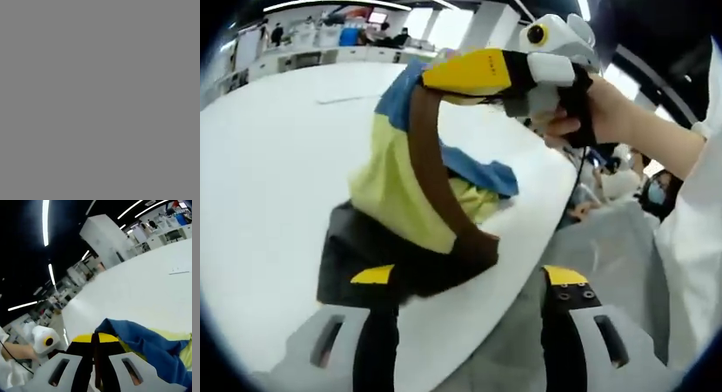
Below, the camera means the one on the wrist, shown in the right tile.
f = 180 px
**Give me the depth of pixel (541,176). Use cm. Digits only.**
44.4

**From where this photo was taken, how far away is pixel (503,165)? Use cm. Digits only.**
33.1

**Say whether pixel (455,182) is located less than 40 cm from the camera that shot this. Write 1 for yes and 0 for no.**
1

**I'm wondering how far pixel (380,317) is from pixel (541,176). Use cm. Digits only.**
46.3

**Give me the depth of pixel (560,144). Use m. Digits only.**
0.169

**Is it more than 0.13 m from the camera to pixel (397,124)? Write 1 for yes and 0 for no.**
0

